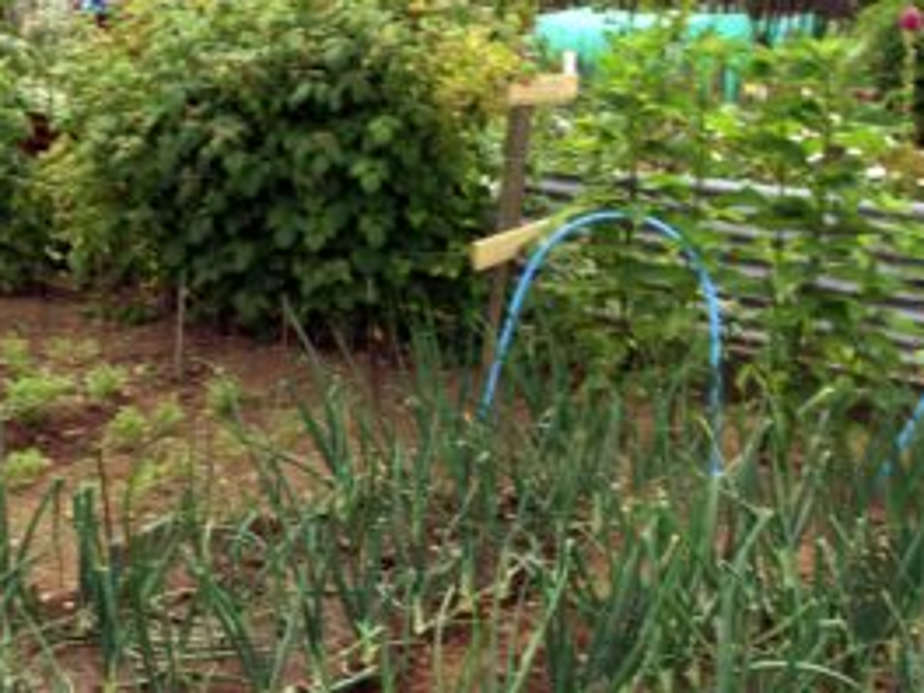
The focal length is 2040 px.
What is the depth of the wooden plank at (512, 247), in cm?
484.8
